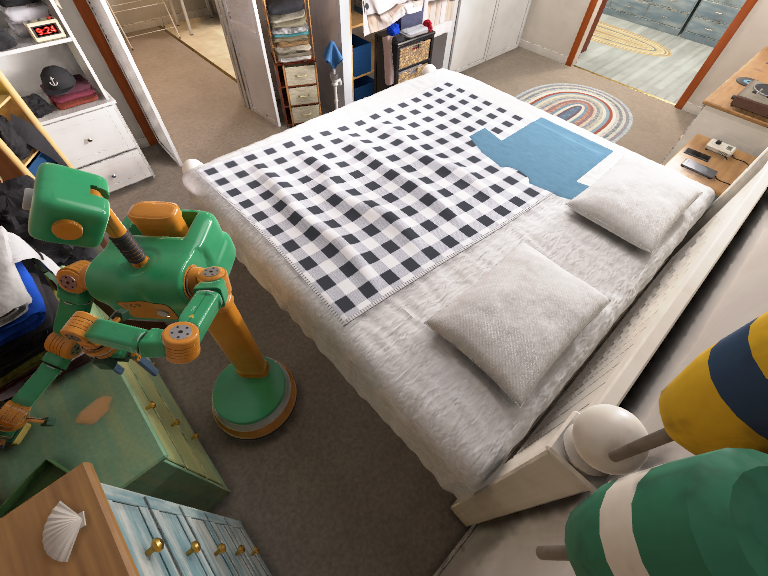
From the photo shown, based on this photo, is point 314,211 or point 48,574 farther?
point 314,211

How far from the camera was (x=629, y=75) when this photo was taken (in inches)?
178.14

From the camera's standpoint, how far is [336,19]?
3002 millimetres

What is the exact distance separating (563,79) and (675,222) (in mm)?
3482

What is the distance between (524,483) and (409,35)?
11.473ft

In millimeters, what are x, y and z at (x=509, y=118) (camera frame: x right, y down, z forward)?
(805, -1087, 2325)

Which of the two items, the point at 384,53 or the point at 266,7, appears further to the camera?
the point at 384,53

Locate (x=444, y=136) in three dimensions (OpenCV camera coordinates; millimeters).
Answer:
(363, -909, 2174)

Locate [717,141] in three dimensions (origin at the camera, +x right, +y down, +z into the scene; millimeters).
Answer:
(2144, -942, 2330)

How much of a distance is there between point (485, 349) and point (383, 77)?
123.83 inches

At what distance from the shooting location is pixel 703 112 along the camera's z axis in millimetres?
2486

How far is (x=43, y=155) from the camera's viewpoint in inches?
90.12

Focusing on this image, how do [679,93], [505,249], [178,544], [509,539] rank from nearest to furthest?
[178,544]
[509,539]
[505,249]
[679,93]

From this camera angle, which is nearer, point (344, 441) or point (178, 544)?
point (178, 544)

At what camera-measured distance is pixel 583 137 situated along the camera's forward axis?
2.22 meters

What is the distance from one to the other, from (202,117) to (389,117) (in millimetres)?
2356

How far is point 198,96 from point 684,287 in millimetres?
4476

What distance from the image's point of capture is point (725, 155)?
7.557ft

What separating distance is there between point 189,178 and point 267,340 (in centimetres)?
98.3

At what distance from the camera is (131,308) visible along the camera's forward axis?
987 mm

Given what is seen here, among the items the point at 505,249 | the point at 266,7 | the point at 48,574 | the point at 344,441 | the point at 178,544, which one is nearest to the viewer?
the point at 48,574

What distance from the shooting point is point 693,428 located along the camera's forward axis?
0.40 meters

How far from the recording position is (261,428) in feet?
5.78
